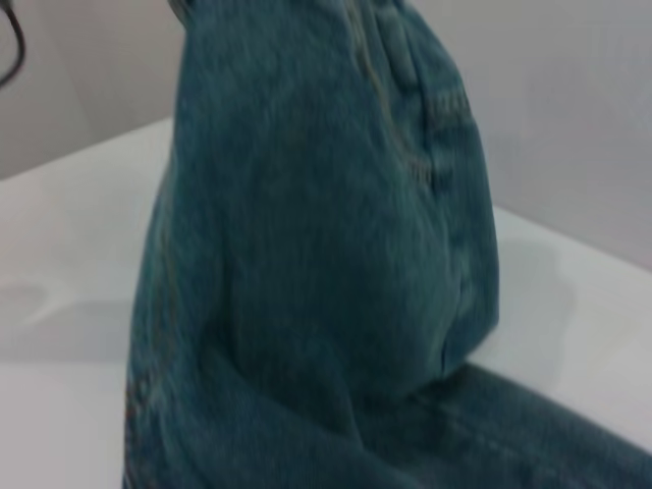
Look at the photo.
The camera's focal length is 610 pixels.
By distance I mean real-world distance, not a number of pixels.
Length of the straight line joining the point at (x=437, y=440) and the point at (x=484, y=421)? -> My estimate is 1.0 inches.
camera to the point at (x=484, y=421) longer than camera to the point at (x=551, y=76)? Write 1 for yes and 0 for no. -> 0
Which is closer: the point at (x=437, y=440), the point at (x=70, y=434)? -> The point at (x=437, y=440) is nearer the lens.
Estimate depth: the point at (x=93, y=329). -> 16.6 inches.
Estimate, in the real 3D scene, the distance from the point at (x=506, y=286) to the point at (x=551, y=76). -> I'd say 5.1 inches.
